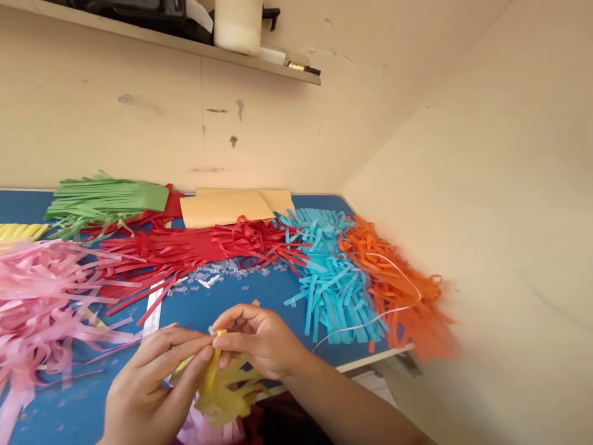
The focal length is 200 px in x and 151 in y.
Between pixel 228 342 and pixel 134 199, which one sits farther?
pixel 134 199

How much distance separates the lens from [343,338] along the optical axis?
386 mm

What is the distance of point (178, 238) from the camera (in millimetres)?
428

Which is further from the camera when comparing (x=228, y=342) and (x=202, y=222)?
(x=202, y=222)

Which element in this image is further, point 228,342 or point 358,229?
point 358,229

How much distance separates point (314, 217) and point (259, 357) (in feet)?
1.57

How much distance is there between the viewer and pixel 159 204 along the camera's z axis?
469 millimetres

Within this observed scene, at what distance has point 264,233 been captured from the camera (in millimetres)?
517

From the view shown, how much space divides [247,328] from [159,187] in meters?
0.52

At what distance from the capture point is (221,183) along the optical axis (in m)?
0.58

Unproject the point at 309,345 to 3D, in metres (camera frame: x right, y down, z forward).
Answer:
(0.024, 0.299, 0.361)

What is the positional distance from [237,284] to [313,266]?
0.18 metres

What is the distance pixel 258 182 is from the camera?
61.9 centimetres

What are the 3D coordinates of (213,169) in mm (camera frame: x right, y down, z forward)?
(-231, -195, 520)

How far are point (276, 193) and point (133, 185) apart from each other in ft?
1.31

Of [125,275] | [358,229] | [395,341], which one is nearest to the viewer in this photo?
[125,275]

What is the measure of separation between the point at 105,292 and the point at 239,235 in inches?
11.10

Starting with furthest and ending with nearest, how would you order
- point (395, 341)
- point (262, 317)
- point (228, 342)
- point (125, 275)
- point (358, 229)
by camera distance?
1. point (358, 229)
2. point (395, 341)
3. point (125, 275)
4. point (262, 317)
5. point (228, 342)

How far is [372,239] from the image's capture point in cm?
58.7

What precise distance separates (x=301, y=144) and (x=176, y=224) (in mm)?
429

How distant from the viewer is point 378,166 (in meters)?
0.62

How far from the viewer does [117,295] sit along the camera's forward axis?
1.043ft

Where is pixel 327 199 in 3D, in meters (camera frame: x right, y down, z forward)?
(0.116, -0.120, 0.764)
